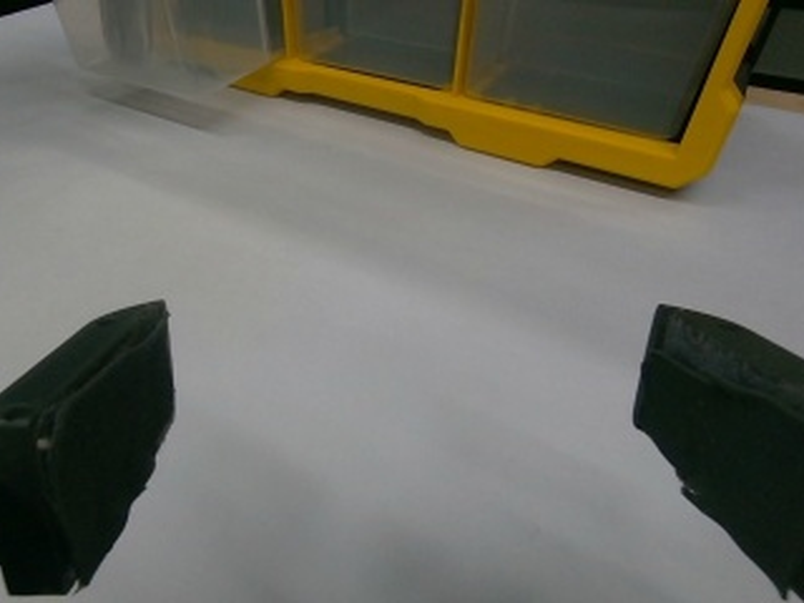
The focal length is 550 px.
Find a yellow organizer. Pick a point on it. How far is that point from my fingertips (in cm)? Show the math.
Where the fingertips would meet: pixel (391, 332), depth ≈ 11.2 cm
Yellow organizer: pixel (586, 81), depth ≈ 27.4 cm
Forward = object depth - fingertip depth = 27.4 - 11.2 = 16.2 cm
Right of the fingertips ≈ 11.1 cm
Down from the fingertips ≈ -11.7 cm
Distance = √(forward² + right² + down²) = √(16.2² + 11.1² + (-11.7)²) = 22.9 cm
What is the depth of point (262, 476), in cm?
16.8
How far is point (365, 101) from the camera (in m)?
0.34
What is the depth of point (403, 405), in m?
0.19
